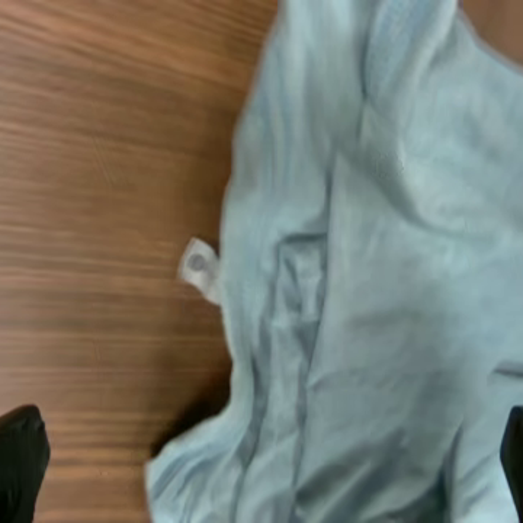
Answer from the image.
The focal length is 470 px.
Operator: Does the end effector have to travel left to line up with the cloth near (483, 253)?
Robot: no
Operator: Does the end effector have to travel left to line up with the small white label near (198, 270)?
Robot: yes
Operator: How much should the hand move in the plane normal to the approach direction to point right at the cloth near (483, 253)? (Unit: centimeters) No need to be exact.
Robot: right: 10 centimeters / down: 2 centimeters
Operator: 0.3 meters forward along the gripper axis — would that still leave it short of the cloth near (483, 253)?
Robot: no
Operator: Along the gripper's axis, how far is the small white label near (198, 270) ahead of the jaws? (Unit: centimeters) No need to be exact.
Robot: approx. 8 centimeters
